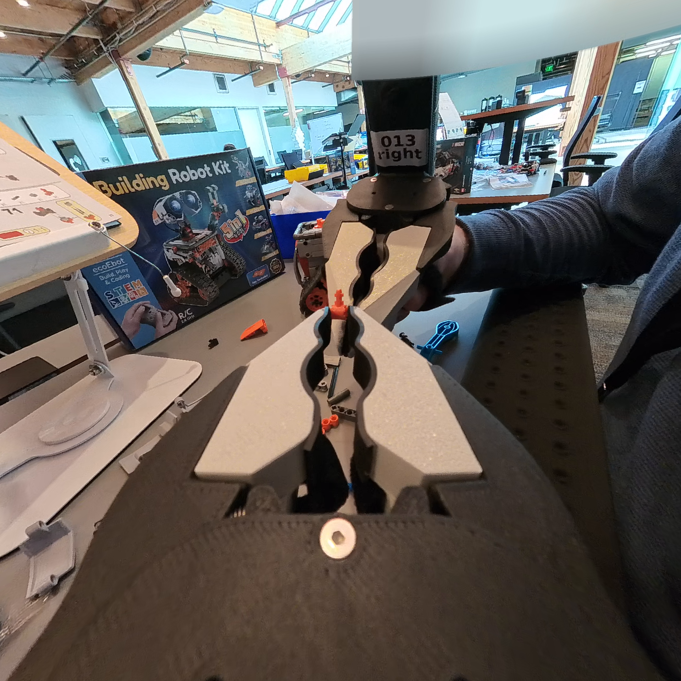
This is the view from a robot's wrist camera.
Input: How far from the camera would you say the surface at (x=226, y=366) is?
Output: The camera is 359 millimeters from the surface at (x=226, y=366).
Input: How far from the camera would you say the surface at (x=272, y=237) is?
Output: The camera is 568 millimeters from the surface at (x=272, y=237).
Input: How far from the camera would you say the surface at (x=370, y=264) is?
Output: The camera is 198 millimeters from the surface at (x=370, y=264).
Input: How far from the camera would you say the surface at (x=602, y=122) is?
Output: The camera is 4622 millimeters from the surface at (x=602, y=122).
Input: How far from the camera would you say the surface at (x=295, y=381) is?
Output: The camera is 88 millimeters from the surface at (x=295, y=381).
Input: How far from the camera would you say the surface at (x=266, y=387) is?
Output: The camera is 86 millimeters from the surface at (x=266, y=387).
